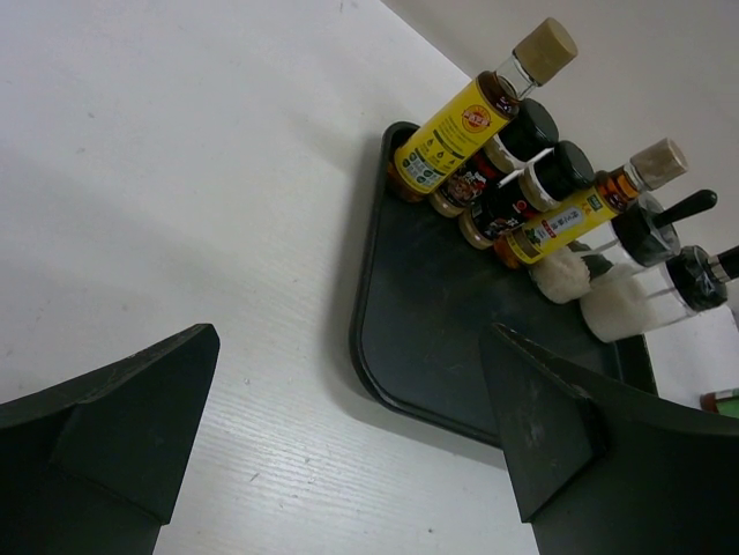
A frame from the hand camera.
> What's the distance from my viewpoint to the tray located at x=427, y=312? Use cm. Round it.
33 centimetres
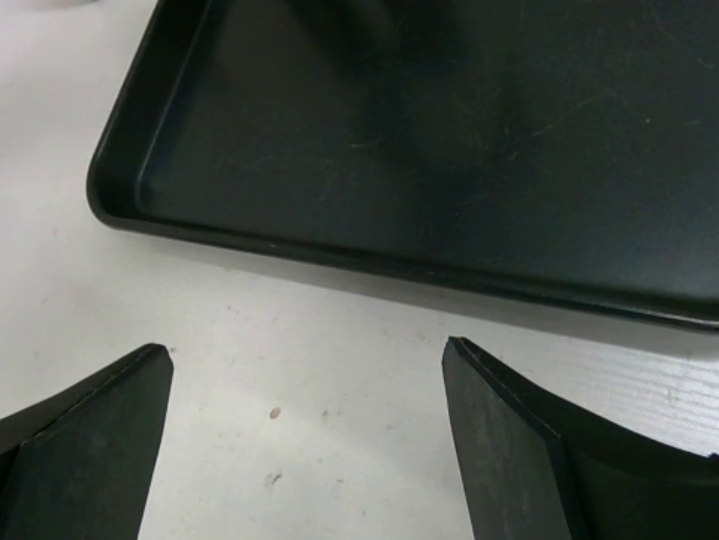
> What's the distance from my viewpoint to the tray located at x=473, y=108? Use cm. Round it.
26 centimetres
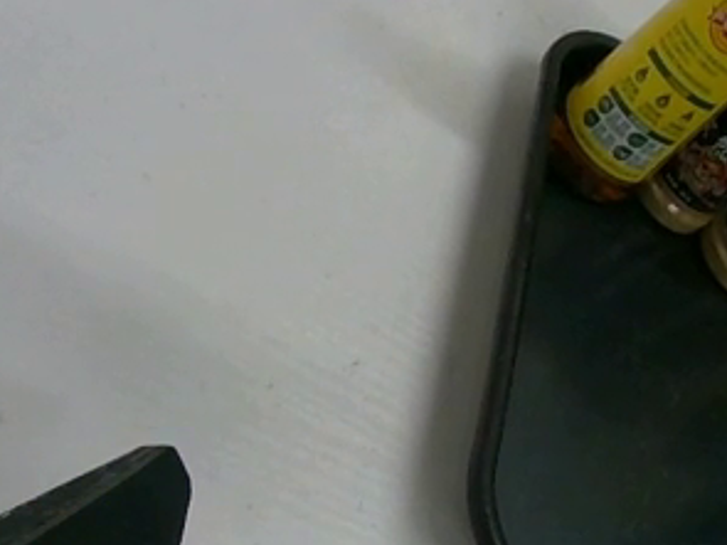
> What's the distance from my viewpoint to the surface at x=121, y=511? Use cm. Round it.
13 centimetres
